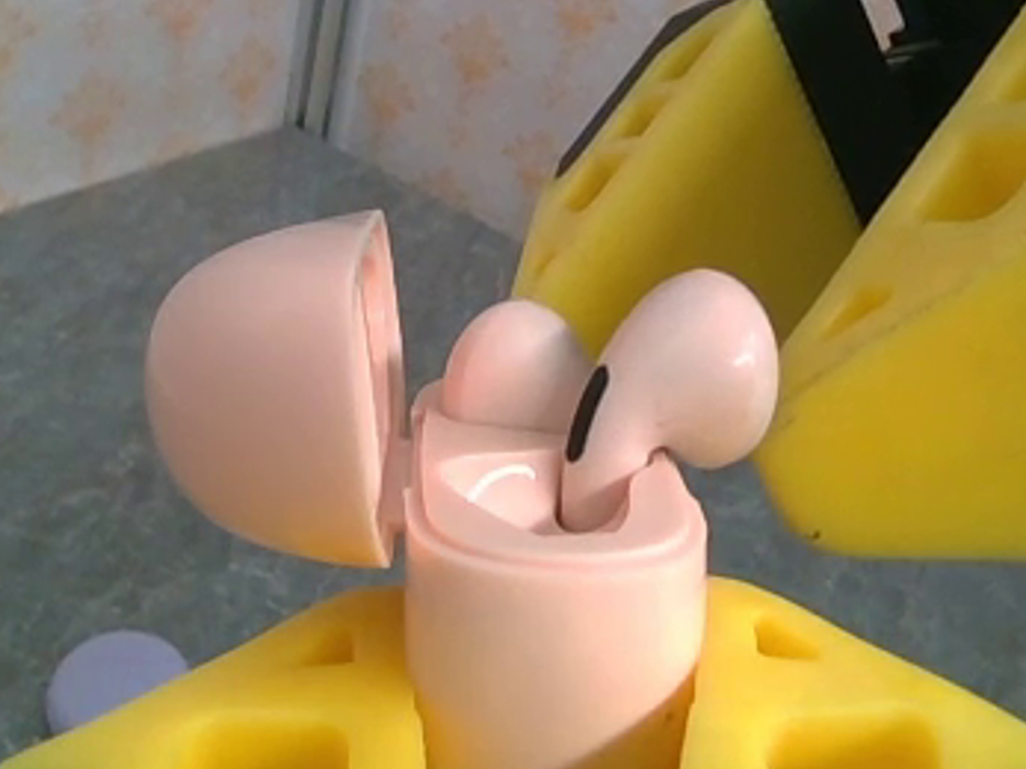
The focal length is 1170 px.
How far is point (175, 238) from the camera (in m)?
0.71
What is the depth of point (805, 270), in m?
0.16
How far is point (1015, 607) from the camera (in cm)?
58.5
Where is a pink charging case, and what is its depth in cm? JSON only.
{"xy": [554, 625], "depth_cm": 6.8}
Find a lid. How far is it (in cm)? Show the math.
Location: (276, 388)
Edge pixels: (263, 238), (289, 550)
Size in pixels = sqrt((289 - 263)**2 + (550 - 238)**2) = 313 px
Physical size ~ 2.3 cm
Depth = focal length * physical size / size in pixels = 1170 * 2.3 / 313 = 8.6 cm
